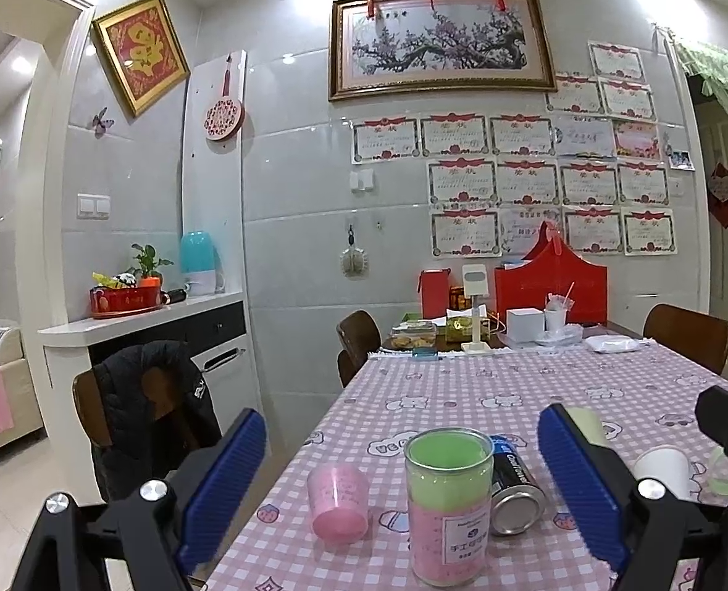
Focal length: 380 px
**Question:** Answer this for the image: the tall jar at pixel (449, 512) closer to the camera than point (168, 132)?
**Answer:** yes

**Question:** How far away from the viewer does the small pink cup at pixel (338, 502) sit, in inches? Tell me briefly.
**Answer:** The depth of the small pink cup at pixel (338, 502) is 12.6 in.

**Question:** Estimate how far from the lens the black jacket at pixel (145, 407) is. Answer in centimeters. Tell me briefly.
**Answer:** The black jacket at pixel (145, 407) sits 84.9 cm from the camera.

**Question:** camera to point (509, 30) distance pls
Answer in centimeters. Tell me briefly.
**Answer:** Point (509, 30) lies at roughly 127.2 cm from the camera.

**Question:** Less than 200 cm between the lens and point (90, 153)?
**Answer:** yes

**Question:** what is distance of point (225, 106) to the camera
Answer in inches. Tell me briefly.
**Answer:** The camera sees point (225, 106) at a depth of 60.6 in.

